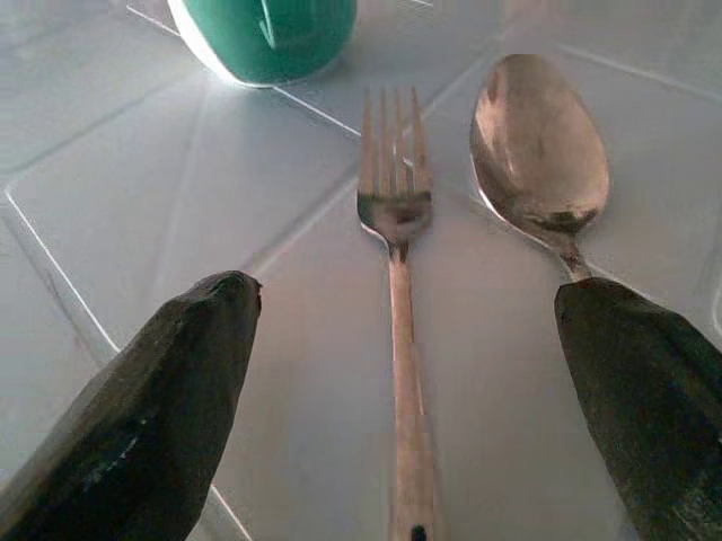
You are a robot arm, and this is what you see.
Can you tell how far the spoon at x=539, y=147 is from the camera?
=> Roughly 5.2 in
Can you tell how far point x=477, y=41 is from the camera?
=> Roughly 8.4 in
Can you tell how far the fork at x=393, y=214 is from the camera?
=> Roughly 5.5 in
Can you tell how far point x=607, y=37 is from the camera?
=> Roughly 8.2 in
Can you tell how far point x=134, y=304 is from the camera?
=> Roughly 4.9 in
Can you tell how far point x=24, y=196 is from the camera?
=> Roughly 6.2 in
